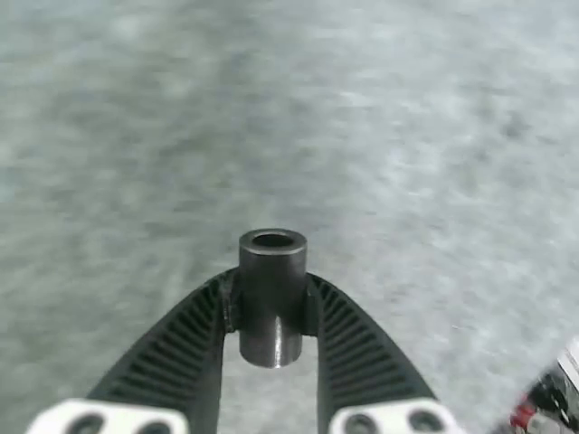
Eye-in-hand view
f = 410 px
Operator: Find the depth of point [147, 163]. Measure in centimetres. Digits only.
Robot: 13.8
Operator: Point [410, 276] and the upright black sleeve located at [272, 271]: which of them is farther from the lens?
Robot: point [410, 276]
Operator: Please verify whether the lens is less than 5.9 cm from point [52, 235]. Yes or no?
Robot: No.
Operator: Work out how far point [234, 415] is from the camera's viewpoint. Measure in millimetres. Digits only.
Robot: 145
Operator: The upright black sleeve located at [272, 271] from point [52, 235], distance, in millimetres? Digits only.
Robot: 75
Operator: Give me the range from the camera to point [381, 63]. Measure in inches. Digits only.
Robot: 6.4
